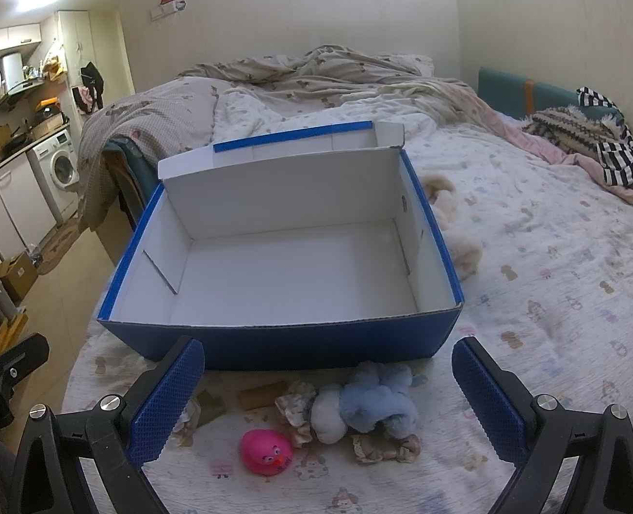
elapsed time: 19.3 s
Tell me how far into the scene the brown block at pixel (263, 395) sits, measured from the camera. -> around 28.1 cm
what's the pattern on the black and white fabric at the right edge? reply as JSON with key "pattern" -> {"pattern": "striped"}
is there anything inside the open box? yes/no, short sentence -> No, the box looks empty.
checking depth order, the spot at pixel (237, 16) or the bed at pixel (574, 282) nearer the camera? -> the bed at pixel (574, 282)
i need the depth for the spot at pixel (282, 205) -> around 41.3 cm
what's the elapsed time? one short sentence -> The elapsed time is 19.3 s.
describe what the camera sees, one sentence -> An open, empty blue and white box sits on a bed with a few small toys in front of it, between two gripper fingers, with a kitchen area and washing machine in the background on the left.
